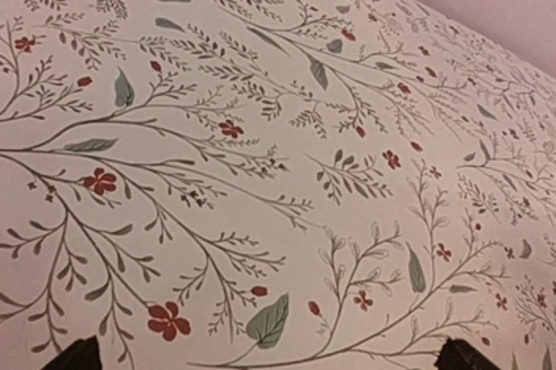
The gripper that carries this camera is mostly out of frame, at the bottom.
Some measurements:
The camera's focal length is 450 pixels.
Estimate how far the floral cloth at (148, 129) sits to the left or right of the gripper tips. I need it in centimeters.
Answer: Left by 6.8 cm.
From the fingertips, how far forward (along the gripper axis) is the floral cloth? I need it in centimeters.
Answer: 16.1 cm.
